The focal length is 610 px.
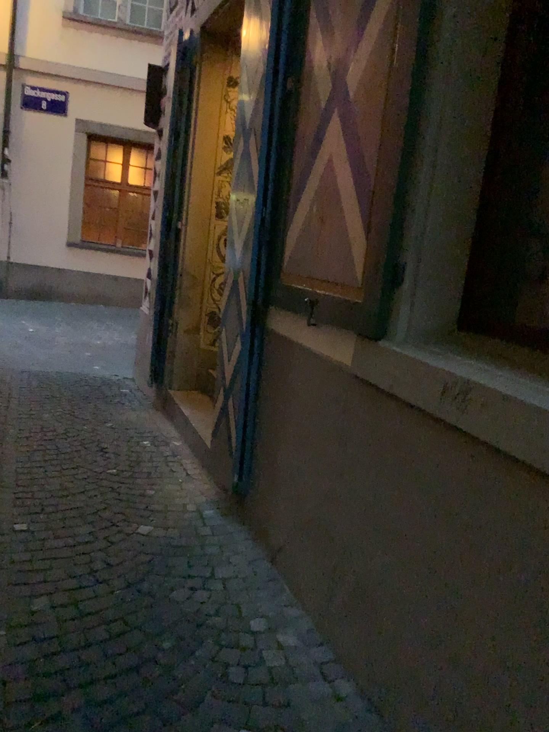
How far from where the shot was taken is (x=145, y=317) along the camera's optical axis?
469 centimetres

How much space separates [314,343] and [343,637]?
40.6 inches

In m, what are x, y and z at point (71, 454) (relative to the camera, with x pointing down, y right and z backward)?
(0.59, -1.23, -3.70)

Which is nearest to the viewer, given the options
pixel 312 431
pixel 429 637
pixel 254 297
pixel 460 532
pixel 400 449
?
pixel 460 532

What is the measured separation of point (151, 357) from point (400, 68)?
3.35 meters

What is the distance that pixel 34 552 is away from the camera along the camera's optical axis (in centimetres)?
255

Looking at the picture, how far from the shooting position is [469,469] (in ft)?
4.87

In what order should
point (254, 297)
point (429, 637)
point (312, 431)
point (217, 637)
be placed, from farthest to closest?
point (254, 297)
point (312, 431)
point (217, 637)
point (429, 637)

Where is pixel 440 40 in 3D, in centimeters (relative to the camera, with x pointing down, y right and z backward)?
(-91, 48, -173)

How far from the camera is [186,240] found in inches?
177

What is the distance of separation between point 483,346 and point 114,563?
5.67 ft

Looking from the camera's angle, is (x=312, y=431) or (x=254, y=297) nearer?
(x=312, y=431)

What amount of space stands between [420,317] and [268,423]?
1.07m

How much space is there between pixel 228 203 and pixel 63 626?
77.0 inches

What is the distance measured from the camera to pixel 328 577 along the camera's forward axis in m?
2.12

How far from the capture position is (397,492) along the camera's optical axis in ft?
5.76

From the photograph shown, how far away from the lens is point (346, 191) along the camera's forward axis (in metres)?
2.05

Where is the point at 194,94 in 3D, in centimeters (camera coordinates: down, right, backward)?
(-189, -57, -436)

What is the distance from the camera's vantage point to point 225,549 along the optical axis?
8.85 feet

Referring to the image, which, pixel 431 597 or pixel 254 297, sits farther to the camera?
pixel 254 297

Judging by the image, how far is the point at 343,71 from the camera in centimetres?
210

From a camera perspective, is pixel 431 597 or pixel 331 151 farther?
pixel 331 151

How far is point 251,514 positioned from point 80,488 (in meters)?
0.98
